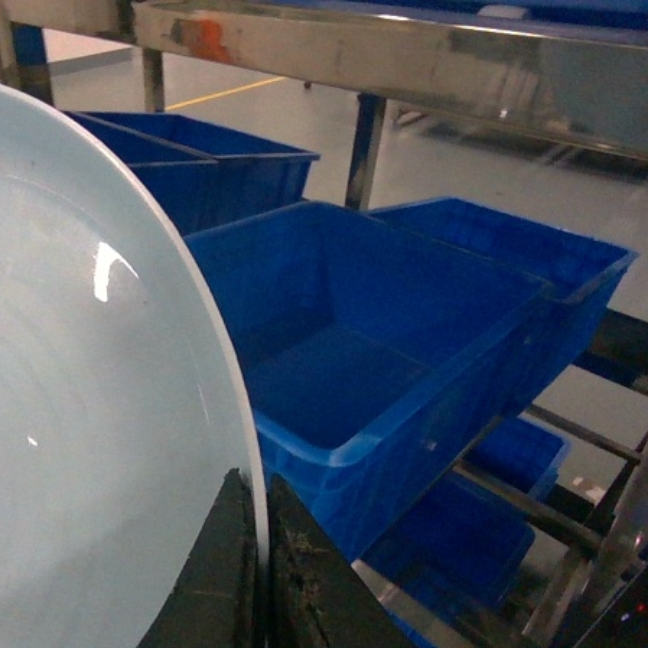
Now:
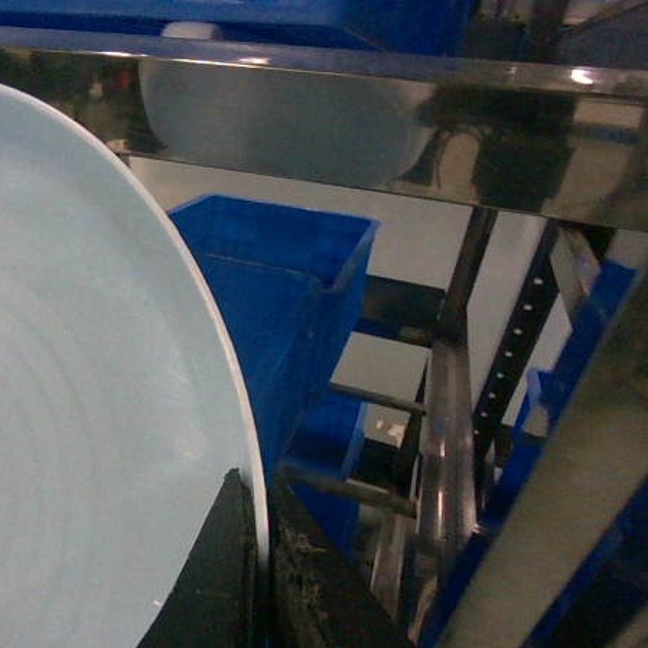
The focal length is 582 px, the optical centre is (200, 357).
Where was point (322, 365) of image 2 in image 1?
[532, 378]
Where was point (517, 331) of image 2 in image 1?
out of view
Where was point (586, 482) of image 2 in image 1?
out of view
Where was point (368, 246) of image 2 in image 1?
[618, 275]
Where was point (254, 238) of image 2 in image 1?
[488, 249]
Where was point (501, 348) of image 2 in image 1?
out of view
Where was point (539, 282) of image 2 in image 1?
out of view
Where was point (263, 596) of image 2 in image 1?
on the gripper
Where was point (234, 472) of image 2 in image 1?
on the gripper
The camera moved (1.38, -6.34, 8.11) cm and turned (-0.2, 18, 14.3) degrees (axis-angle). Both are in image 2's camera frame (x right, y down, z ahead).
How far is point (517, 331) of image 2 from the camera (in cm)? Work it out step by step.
Match in image 1: out of view, so can't triangulate
Estimated depth ≈ 93.7 cm
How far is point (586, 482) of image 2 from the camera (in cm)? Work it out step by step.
Match in image 1: out of view, so can't triangulate
Estimated depth ≈ 23.3 cm
